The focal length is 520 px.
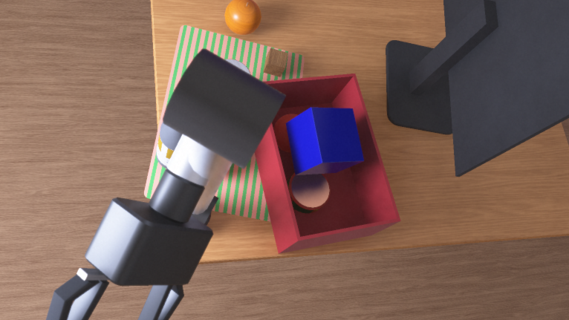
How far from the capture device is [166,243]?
45.4cm

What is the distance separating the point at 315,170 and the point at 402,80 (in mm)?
381

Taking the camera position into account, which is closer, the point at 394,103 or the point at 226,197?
the point at 226,197

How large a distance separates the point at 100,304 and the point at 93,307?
1.311 m

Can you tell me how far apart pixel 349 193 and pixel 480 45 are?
37.5cm

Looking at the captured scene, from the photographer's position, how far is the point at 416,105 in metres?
1.180

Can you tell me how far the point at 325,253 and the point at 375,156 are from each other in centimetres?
21.4

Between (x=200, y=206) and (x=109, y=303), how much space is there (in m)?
1.103

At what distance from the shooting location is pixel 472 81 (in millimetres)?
1004

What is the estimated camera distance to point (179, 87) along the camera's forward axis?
29.4 cm

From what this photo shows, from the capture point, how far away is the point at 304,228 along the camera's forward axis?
3.307 ft

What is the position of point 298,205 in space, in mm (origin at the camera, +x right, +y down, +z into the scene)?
(27, 86, 987)

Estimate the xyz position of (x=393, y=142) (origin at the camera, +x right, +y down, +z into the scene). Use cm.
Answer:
(23.6, -3.7, 114.0)

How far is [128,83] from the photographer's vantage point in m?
1.923

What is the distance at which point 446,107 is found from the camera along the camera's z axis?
1202mm

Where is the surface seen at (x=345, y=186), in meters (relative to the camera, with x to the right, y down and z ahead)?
(0.125, 0.055, 1.065)

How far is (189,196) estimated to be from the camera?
0.465m

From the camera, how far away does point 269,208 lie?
0.994 meters

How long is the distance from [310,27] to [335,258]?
0.993 metres
